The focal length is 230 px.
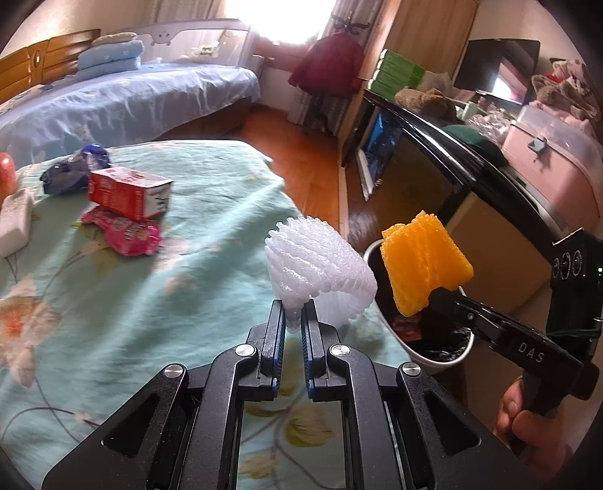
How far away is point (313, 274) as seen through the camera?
0.352ft

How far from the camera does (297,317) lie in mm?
112

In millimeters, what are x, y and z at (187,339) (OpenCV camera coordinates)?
(-70, 62, 138)

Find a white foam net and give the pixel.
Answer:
(320, 264)

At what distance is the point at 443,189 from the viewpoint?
0.35 meters

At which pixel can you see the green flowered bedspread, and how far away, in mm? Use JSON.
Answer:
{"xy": [112, 320], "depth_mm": 124}

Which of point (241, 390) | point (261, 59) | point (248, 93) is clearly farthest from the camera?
point (261, 59)

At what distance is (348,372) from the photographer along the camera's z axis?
0.07m

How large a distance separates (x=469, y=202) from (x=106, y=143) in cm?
85.6

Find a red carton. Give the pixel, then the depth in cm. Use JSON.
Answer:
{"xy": [127, 190], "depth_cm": 16.3}

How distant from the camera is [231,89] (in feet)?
3.72

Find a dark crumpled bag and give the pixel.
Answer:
(68, 172)

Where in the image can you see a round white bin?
(437,357)

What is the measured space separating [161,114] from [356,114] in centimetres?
130.2

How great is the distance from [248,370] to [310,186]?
1.35m

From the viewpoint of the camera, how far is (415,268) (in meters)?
0.16

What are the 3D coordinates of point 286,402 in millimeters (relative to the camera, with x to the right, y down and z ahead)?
(-3, 98, 124)

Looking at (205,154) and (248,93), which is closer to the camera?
(205,154)

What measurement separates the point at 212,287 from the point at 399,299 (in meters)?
0.15

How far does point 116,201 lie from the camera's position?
16.8 centimetres

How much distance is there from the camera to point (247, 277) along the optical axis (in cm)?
18.9

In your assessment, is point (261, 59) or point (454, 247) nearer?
point (454, 247)

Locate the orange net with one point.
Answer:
(426, 264)
